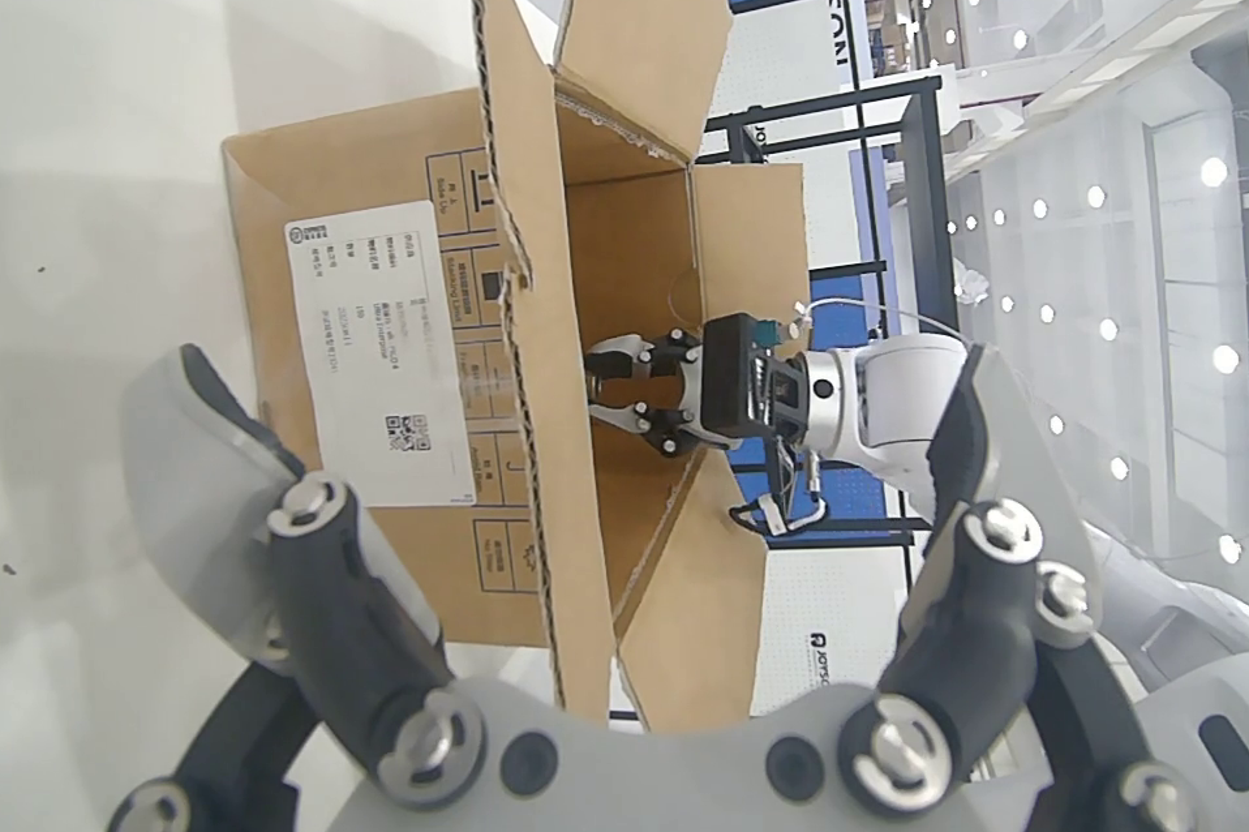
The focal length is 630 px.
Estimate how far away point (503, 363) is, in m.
0.255
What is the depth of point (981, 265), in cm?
622.6
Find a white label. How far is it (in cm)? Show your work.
Pixel: (372, 312)
Opposite edges: (357, 211), (402, 505)
Size in the image = sqrt((402 - 357)**2 + (505 - 211)**2) = 297 px
True size ~ 12.9 cm
Distance = focal length * true size / size in the image = 630 * 12.9 / 297 = 27.4 cm
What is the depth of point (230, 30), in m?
0.282
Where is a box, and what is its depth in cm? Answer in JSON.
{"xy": [436, 258], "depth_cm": 25.5}
